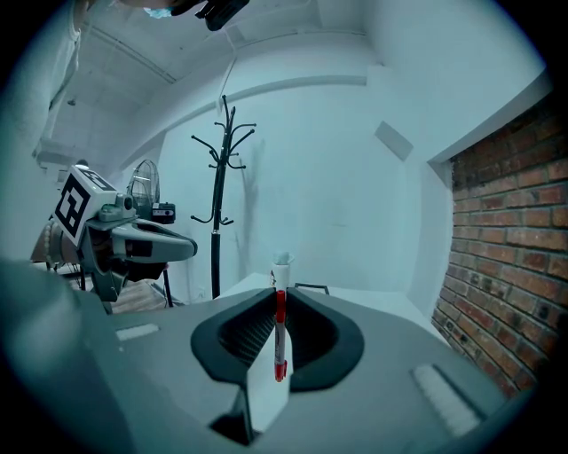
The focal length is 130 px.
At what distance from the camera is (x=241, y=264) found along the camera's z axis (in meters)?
0.860

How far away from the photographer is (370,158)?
62.7 centimetres

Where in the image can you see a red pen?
(280, 341)

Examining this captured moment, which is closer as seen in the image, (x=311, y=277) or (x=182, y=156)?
(x=311, y=277)

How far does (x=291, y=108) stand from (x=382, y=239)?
1016mm

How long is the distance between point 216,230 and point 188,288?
2.808 feet

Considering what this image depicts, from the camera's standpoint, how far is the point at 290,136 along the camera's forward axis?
768 millimetres

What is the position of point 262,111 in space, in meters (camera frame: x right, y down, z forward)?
(-0.146, -0.845, 0.835)

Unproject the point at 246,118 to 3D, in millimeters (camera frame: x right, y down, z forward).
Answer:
(-277, -820, 875)

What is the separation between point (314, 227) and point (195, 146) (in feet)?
4.132

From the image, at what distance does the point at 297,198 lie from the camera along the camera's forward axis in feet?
2.467

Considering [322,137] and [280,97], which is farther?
[280,97]

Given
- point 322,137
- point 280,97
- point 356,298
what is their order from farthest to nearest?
point 280,97
point 322,137
point 356,298

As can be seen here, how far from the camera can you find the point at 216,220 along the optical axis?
0.670 meters

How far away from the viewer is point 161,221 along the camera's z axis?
78.3 centimetres

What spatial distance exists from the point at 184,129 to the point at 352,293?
6.674ft

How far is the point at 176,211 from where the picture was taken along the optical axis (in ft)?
3.545

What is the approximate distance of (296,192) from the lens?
2.471ft
